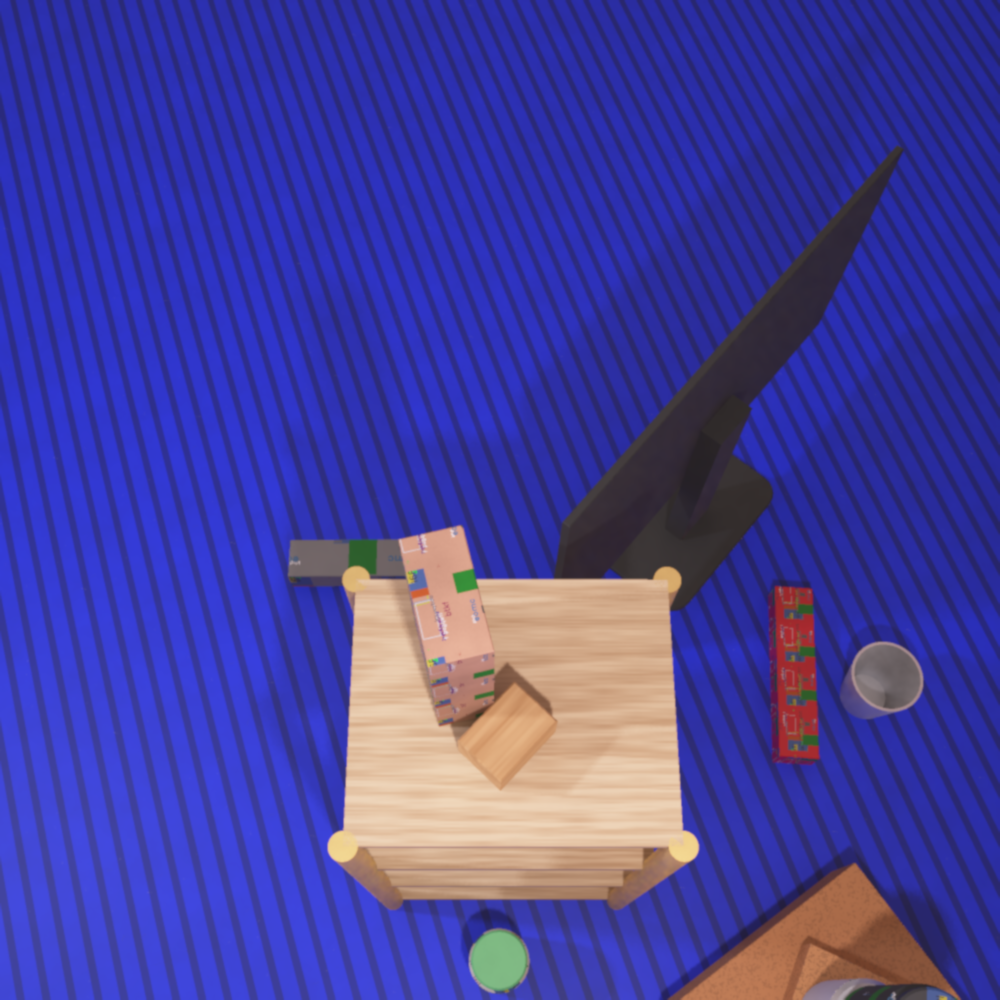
What's nearer the camera in this picture, the block at (507, 735) or the monitor at (710, 433)?
[1] the monitor
[2] the block
[2] the block
Are the camera and the box at (450, 623) separated by more than 30 cm?
[1] Yes
[2] No
[1] Yes
distance camera the cup at (881, 681)
[1] 137.5 cm
[2] 242.2 cm
[1] 137.5 cm
I'm trying to figure out if the surface at (880, 919) or the surface at (521, 738) is closer to the camera. Which?
[1] the surface at (880, 919)
[2] the surface at (521, 738)
[2] the surface at (521, 738)
Tell me how far it is between the box at (450, 623) and the monitor at (710, 433).
[1] 26.8 cm
[2] 6.4 cm
[3] 54.9 cm
[4] 13.0 cm
[3] 54.9 cm
how much further back is the surface at (778, 755) compared to the surface at (613, 727)
[1] 19.7 cm
[2] 29.5 cm
[3] 44.2 cm
[3] 44.2 cm
